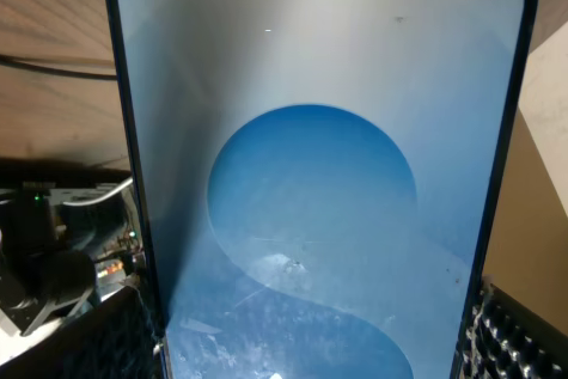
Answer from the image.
1. How much up-down offset separates the phone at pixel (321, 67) from the TCP's approach line in the tool frame (centimetres)? Answer in a sentence.
To bring the jaws onto the phone vertically in the wrist view, the gripper should travel 5.6 cm up.
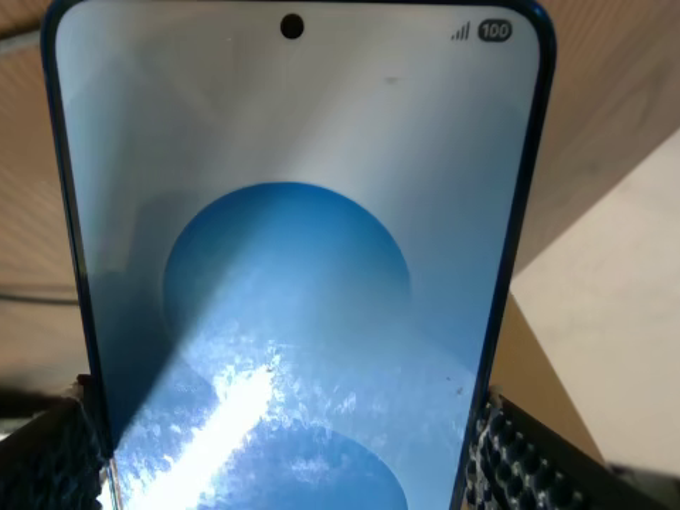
2. How much up-down offset separates the phone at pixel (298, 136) from the TCP's approach line in the tool frame (centimetres)? Answer in a sentence.
To bring the jaws onto the phone vertically in the wrist view, the gripper should travel 5.7 cm up.
